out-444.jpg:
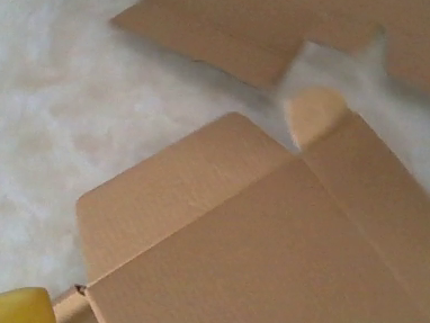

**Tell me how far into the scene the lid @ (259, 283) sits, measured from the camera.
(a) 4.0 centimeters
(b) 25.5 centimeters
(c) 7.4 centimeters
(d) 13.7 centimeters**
(b) 25.5 centimeters

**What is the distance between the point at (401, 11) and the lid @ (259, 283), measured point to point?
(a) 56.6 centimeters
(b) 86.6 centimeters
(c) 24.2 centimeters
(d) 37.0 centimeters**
(c) 24.2 centimeters

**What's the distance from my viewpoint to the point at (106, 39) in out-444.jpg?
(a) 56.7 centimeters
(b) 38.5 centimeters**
(b) 38.5 centimeters

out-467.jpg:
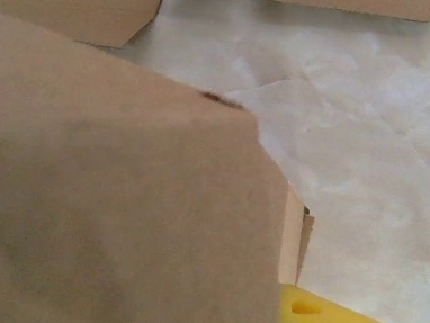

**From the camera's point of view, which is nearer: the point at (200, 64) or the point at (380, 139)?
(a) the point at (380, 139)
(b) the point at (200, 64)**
(a) the point at (380, 139)

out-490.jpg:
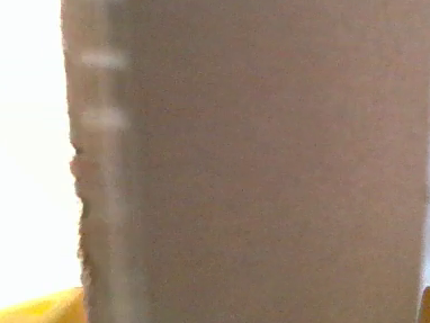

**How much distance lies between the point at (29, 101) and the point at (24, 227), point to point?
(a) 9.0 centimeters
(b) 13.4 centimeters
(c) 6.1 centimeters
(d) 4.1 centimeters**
(c) 6.1 centimeters

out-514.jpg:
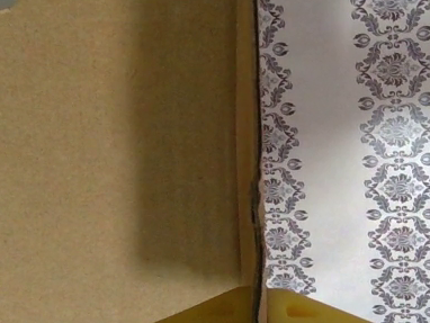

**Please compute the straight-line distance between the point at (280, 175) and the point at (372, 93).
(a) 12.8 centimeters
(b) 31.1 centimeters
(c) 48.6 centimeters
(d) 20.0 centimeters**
(a) 12.8 centimeters

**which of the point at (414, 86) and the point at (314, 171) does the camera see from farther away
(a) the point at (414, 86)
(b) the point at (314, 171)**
(b) the point at (314, 171)

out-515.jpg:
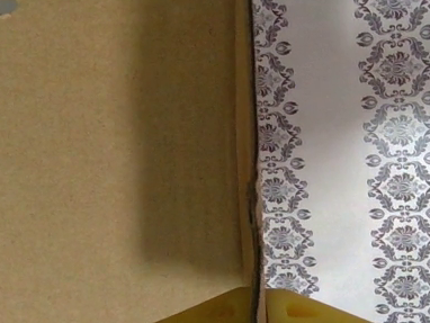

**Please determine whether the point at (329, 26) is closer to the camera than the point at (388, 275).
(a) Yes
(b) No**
(a) Yes

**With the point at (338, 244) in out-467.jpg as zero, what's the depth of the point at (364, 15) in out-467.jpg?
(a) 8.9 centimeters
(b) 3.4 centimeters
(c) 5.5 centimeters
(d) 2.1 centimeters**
(c) 5.5 centimeters

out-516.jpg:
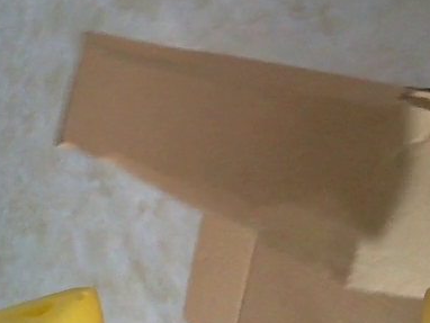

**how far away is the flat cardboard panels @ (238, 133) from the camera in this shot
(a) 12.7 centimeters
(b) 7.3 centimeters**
(a) 12.7 centimeters

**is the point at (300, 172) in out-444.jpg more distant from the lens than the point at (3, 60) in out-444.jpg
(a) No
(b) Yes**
(a) No

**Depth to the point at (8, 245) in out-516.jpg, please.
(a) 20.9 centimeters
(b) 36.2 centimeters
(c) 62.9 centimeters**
(c) 62.9 centimeters

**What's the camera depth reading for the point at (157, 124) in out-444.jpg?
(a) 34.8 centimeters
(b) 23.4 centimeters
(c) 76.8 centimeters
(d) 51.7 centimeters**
(a) 34.8 centimeters

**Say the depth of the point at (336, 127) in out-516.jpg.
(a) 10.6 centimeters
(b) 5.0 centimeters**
(a) 10.6 centimeters

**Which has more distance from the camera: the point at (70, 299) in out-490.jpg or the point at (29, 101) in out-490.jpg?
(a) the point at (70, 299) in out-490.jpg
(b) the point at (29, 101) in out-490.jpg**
(b) the point at (29, 101) in out-490.jpg

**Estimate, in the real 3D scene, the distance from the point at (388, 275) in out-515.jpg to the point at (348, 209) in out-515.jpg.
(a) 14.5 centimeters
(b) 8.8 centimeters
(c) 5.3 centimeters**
(b) 8.8 centimeters

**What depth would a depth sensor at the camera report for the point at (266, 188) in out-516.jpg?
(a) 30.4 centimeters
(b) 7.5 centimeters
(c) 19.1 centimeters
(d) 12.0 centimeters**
(d) 12.0 centimeters

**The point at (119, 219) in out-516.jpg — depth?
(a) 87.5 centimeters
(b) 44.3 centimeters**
(b) 44.3 centimeters

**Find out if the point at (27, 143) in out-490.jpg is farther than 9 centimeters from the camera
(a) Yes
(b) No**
(a) Yes

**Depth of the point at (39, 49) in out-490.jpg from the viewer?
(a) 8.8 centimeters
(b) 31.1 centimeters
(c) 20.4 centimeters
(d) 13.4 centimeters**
(c) 20.4 centimeters

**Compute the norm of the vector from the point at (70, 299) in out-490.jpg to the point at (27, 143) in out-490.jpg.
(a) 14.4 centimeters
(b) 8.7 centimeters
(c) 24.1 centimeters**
(a) 14.4 centimeters

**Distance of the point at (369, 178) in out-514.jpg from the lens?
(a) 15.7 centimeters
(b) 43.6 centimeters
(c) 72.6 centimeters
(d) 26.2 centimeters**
(b) 43.6 centimeters

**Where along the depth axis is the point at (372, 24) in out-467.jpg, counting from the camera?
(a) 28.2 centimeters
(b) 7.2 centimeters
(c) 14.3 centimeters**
(a) 28.2 centimeters

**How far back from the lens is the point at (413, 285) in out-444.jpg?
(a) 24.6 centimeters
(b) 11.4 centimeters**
(a) 24.6 centimeters

